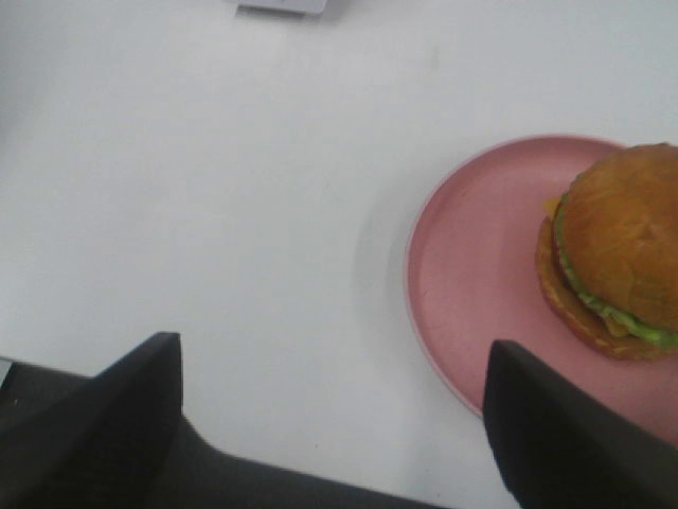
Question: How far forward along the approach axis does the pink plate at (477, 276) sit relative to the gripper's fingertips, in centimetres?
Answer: About 21.0 cm.

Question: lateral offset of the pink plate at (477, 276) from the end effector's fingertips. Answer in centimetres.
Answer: 9.4 cm right to line up with the pink plate at (477, 276).

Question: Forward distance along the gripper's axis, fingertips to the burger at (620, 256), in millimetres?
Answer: I'd say 131 mm.

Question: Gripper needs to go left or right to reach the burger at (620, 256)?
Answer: Right, I think.

